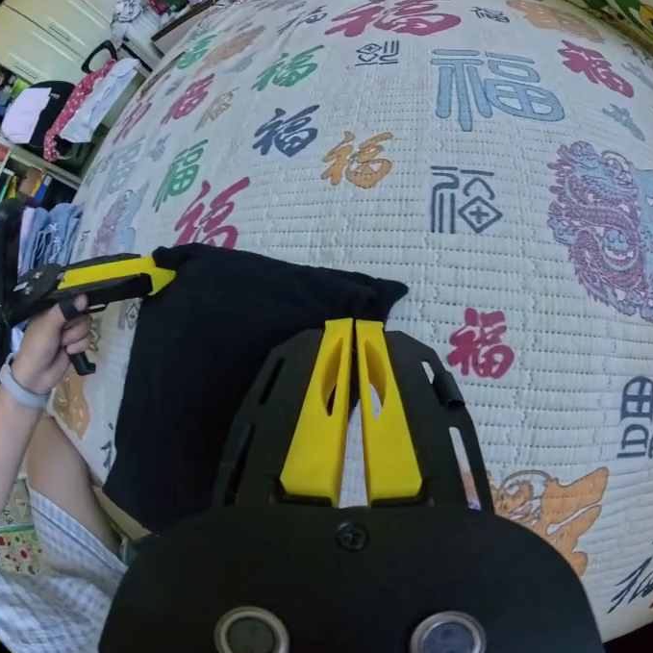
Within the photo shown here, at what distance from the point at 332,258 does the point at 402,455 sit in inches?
6.63

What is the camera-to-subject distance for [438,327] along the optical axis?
0.17 m

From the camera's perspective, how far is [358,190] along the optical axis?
0.20 m

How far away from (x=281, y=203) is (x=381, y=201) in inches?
3.63

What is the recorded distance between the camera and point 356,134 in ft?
0.70

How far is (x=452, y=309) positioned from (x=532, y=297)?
0.06m

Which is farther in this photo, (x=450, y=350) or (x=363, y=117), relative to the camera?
(x=363, y=117)

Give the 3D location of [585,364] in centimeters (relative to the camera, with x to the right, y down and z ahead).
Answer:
(17.4, 2.6, 12.8)

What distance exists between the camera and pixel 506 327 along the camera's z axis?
0.502 ft

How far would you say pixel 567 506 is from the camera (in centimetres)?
11.5

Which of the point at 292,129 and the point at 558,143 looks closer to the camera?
the point at 558,143

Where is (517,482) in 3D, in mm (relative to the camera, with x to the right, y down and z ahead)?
(128, 107, 135)

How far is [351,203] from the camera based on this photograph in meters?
0.20

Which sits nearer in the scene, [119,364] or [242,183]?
[242,183]

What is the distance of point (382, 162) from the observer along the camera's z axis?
20.0cm

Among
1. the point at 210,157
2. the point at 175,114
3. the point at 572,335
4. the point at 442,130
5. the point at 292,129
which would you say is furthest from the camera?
the point at 175,114

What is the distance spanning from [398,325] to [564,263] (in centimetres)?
13.3

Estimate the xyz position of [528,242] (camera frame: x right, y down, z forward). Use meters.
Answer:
(0.142, -0.061, 0.152)

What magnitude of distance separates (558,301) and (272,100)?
36.9cm

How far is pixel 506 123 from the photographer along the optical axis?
6.48 inches

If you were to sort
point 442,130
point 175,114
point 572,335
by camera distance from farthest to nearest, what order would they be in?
point 175,114 → point 442,130 → point 572,335

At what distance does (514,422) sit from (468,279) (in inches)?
4.06

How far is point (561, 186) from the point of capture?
0.14 meters
